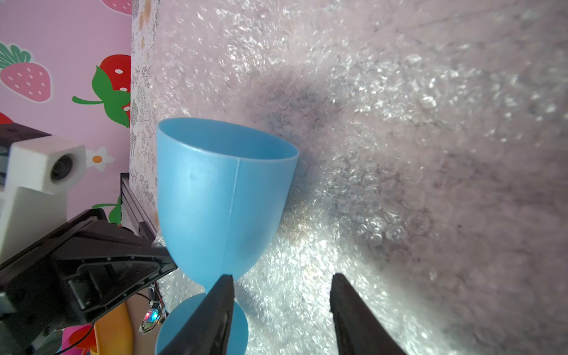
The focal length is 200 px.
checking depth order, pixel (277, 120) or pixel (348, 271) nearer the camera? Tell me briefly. Of the two, pixel (277, 120) and pixel (348, 271), the one nearest the camera is pixel (348, 271).
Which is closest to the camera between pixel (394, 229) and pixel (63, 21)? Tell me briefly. Of pixel (394, 229) and pixel (63, 21), the camera is closer to pixel (394, 229).
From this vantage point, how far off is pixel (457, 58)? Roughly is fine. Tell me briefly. From the lens, pixel (457, 58) is about 0.09m away.
